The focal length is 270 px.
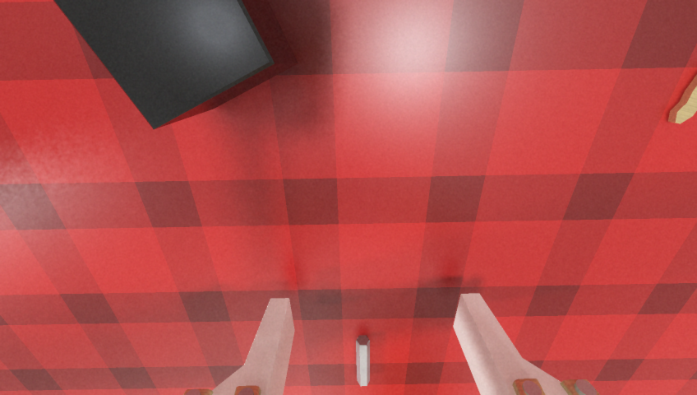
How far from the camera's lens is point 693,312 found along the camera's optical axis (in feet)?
0.431

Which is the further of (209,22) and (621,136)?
(621,136)

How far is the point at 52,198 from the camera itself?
4.03 inches

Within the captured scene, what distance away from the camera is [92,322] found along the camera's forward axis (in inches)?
5.21

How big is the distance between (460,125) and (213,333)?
148 mm

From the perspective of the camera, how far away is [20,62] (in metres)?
0.082

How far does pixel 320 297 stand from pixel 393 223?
0.166 feet

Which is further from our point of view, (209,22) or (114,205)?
(114,205)

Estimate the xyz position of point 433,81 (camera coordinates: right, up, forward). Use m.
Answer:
(0.027, 0.036, 0.085)

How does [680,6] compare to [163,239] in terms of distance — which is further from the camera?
[163,239]

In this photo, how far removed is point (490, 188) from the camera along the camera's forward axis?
0.101 meters

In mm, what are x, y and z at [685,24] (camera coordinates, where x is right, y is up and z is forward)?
(98, 50, 79)

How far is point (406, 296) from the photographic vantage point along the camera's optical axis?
0.126m

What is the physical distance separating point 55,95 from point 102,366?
14.5cm

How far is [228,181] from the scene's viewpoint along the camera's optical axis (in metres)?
0.100

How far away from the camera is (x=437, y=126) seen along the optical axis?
91mm

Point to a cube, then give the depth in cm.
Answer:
[182, 50], 5.3 cm

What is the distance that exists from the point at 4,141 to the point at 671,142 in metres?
0.230
